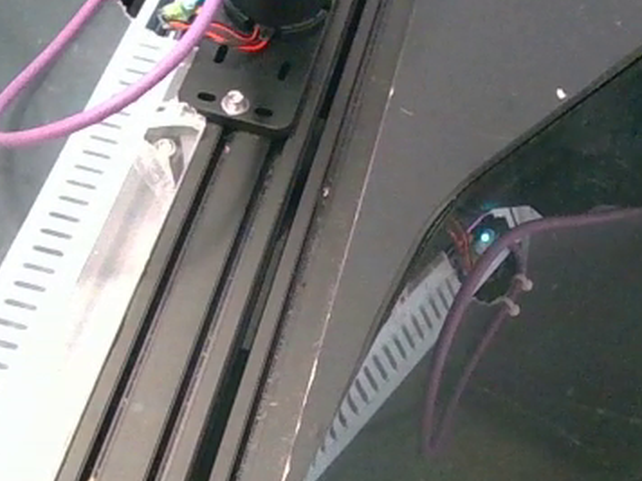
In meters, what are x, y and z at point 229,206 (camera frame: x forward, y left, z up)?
(0.405, 0.051, 0.019)

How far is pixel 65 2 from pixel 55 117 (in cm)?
9.4

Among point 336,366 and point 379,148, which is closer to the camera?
point 336,366

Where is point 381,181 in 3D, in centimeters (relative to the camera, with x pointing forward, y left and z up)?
(42.4, -3.6, 3.5)

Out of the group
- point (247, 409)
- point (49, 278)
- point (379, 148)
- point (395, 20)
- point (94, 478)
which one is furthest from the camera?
point (395, 20)

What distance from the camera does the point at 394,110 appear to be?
0.45 m

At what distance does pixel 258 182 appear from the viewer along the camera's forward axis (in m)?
0.41

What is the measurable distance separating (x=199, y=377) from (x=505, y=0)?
1.144ft

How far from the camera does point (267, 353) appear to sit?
0.36m

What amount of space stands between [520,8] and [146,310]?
339 mm

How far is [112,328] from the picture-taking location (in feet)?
1.18

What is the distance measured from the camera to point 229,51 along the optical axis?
0.45 meters

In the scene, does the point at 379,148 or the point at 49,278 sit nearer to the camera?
the point at 49,278

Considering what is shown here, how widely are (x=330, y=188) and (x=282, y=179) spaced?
0.03 metres

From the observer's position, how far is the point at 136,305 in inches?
14.51

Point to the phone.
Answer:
(588, 314)

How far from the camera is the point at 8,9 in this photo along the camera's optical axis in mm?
469

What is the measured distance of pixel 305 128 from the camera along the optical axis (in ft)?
1.44
